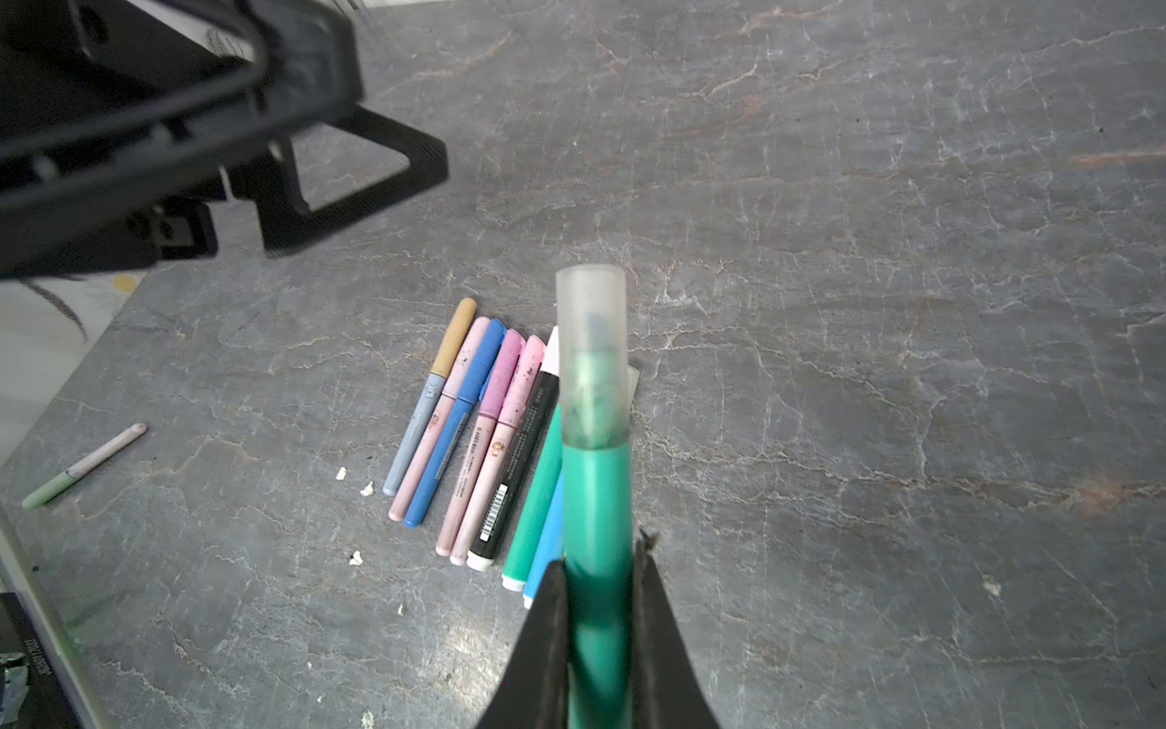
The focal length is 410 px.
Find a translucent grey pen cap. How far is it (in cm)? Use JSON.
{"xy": [593, 290], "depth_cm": 8.5}
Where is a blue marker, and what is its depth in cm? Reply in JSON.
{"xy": [492, 342], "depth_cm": 28.9}
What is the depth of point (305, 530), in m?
0.29
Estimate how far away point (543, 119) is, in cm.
37.6
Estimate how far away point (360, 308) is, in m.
0.36
